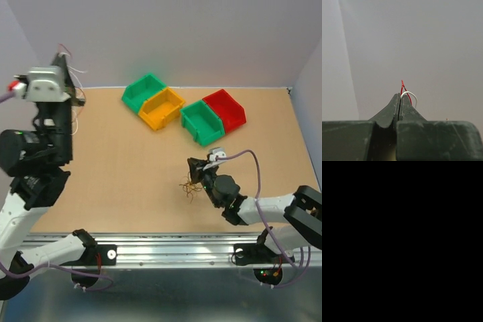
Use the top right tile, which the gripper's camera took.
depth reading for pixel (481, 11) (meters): 0.535
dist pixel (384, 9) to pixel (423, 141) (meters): 0.644
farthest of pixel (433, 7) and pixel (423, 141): pixel (433, 7)
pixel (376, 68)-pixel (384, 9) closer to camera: pixel (384, 9)
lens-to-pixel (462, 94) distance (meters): 0.662
